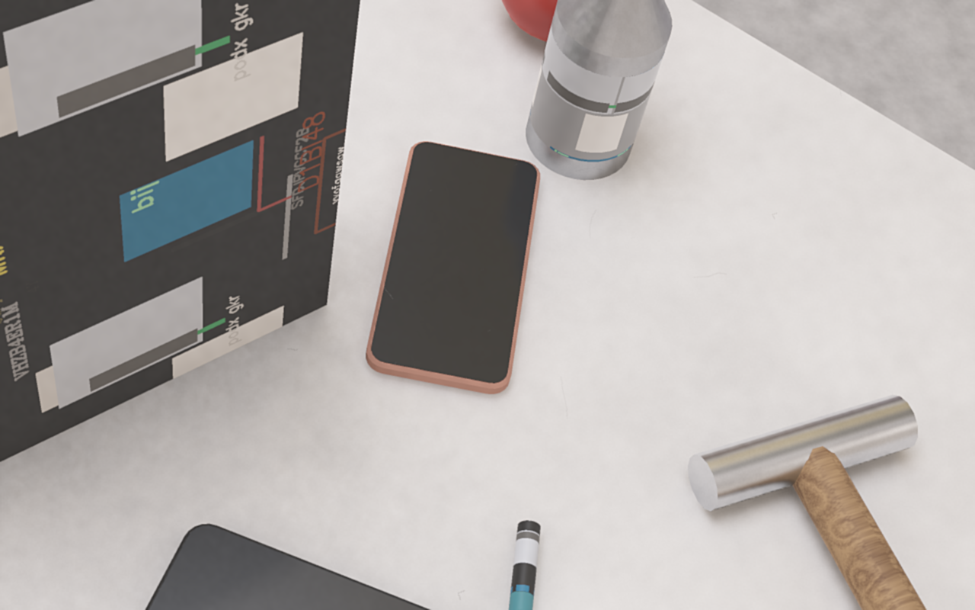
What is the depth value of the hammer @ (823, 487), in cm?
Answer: 70.4cm
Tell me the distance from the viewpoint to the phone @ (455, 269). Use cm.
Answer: 76.4cm
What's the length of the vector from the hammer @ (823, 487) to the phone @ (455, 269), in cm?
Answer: 20.6cm
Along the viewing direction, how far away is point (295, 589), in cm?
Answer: 65.4cm
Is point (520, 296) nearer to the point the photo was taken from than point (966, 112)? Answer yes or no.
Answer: yes
